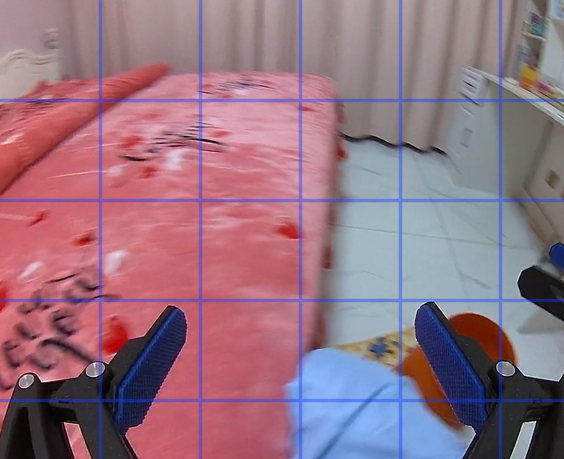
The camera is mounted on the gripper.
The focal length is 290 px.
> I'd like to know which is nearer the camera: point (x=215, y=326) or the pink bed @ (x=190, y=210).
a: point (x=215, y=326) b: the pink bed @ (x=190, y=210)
a
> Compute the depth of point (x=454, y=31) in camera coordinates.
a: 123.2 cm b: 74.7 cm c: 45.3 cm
a
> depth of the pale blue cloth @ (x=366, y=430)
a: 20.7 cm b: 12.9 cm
a
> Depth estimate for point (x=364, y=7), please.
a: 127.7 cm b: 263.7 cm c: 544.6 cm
a
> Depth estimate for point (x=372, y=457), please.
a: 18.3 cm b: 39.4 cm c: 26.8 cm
a
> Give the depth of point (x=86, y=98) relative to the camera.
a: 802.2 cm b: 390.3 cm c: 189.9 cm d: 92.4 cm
d
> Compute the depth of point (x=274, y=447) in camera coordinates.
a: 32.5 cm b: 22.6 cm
b
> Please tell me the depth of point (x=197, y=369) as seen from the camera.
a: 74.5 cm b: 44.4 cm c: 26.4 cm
c
